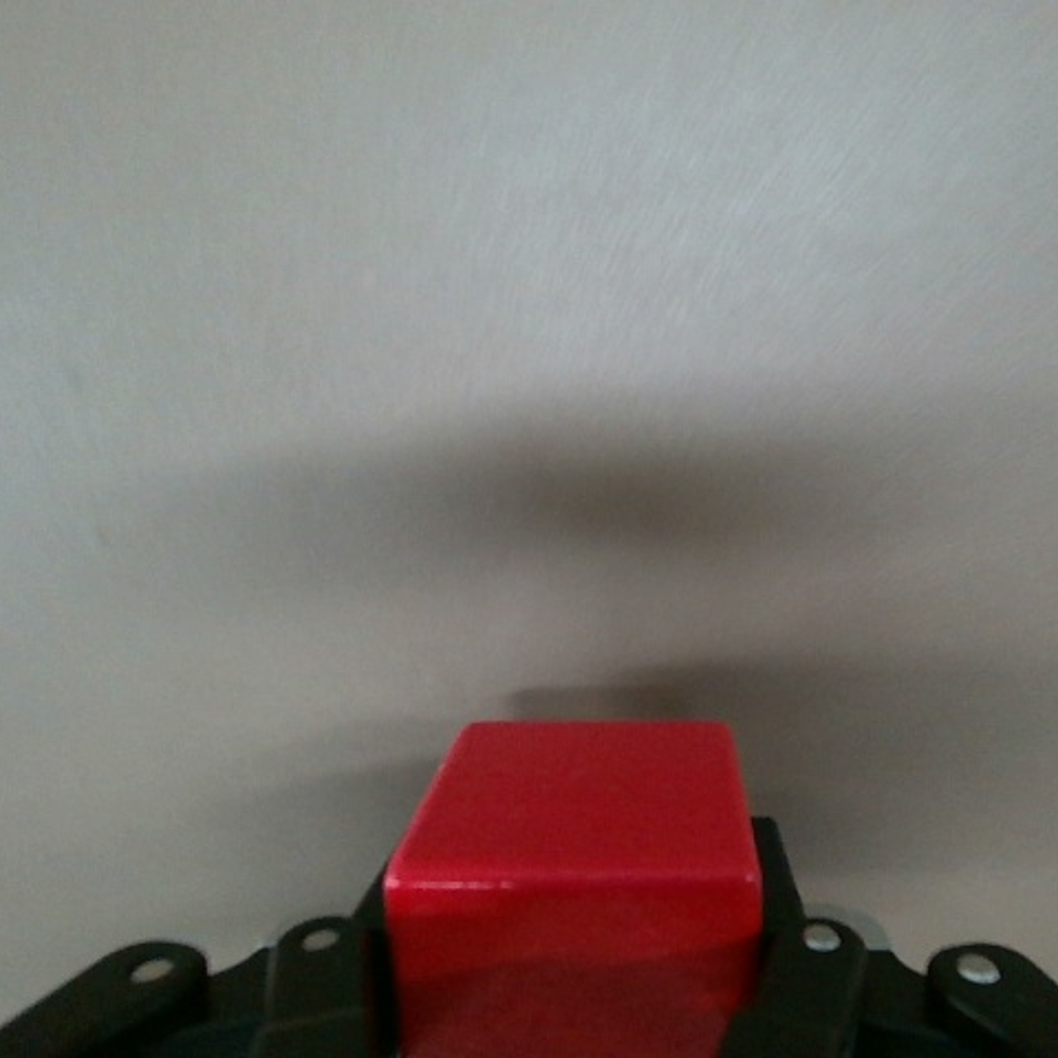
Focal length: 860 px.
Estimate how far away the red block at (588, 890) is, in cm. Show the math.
Physical size ~ 4.7 cm
Opposite edges: (384, 890), (759, 890)
Apparent size = 759 - 384 = 375 px
Depth = focal length * physical size / apparent size = 860 * 4.7 / 375 = 10.8 cm
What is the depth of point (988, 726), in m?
0.180
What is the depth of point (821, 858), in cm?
18.6
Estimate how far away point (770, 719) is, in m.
0.180
